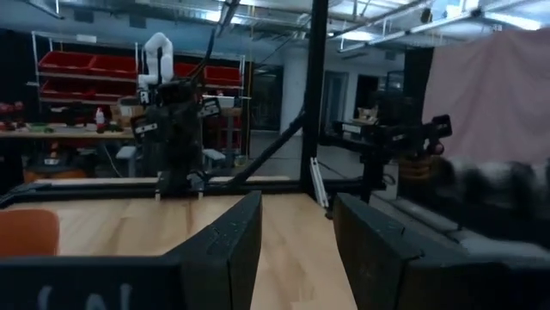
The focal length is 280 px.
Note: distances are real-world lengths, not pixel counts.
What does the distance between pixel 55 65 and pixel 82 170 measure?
187.2cm

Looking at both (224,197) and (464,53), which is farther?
(464,53)

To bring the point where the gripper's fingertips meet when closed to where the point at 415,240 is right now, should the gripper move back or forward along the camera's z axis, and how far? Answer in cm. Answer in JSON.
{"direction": "back", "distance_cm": 4.3}

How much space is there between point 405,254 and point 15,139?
367.8 centimetres

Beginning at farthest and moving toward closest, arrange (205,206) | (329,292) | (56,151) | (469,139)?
1. (56,151)
2. (469,139)
3. (205,206)
4. (329,292)

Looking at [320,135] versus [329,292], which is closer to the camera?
[329,292]

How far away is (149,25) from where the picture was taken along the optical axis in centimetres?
469.1

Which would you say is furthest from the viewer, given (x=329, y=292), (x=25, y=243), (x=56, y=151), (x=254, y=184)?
(x=56, y=151)

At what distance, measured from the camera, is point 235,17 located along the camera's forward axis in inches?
189.69

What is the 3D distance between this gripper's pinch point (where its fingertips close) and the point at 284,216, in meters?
0.589

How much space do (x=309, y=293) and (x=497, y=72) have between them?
96.95 inches

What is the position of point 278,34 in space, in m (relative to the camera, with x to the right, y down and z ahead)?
(0.036, -2.266, 5.117)

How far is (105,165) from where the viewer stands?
9.947 ft

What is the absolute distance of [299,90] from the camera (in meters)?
5.266

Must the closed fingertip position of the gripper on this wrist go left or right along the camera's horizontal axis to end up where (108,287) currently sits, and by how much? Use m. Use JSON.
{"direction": "left", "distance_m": 0.031}

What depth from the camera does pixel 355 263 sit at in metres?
0.084

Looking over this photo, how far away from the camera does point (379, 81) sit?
540.4 centimetres

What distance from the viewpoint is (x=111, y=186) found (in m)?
0.761

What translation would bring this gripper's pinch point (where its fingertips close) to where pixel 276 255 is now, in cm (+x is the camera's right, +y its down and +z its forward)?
(-1.1, 15.8, 39.8)

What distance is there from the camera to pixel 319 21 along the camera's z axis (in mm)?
765

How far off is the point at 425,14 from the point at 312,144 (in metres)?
4.831

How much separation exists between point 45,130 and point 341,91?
4470mm

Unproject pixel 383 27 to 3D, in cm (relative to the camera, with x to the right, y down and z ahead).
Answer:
(192.5, -235.6, 498.5)

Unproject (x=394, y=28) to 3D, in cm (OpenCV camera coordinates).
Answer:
(211.2, -232.6, 498.4)

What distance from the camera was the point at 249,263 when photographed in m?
0.079

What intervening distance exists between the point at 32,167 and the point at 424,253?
353.9 centimetres
